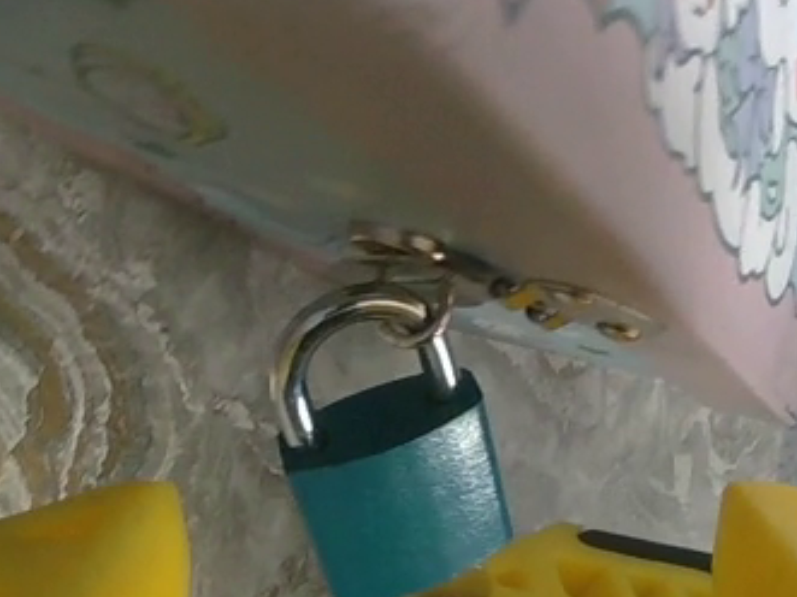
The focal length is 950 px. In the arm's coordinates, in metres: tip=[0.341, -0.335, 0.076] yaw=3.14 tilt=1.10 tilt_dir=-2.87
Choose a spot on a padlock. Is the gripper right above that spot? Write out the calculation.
Padlock: pixel (388, 468)
Going straight down, the gripper lands at: (40, 405)
Error right in the image: about 0.007 m
Error up in the image: about 0.001 m
Image right, in the arm's axes = (cos(yaw), sin(yaw)) = (cos(3.14), sin(3.14)) = (-1.000, 0.002)
Image up, in the arm's axes = (-sin(yaw), cos(yaw)) = (-0.002, -1.000)
Move = error right * image right + error up * image up = 0.007 * (-1.000, 0.002) + 0.001 * (-0.002, -1.000) = (-0.007, -0.001) m
Goal = tip + move = (0.341, -0.335) + (-0.007, -0.001) = (0.334, -0.336) m
Length of the move = sqrt((-0.007)^2 + (-0.001)^2) = 0.007 m
Lined up (within 0.02 m)? 0.007 < 0.02, so yes
